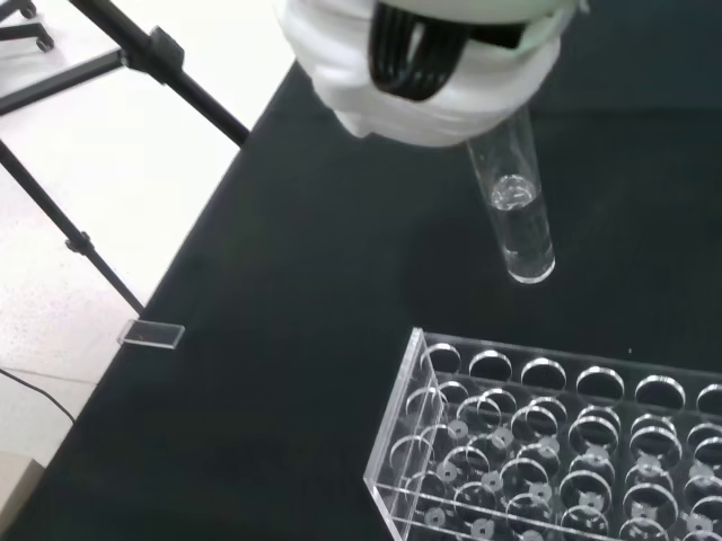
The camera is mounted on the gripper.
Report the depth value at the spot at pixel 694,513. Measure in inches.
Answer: 12.9 inches
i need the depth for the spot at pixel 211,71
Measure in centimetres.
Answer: 200.3 centimetres
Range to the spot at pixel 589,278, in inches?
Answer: 17.1 inches
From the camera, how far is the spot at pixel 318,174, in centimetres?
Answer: 56.4 centimetres
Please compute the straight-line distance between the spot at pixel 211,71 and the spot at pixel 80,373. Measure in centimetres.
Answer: 100.8 centimetres
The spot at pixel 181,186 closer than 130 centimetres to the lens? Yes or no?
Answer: no
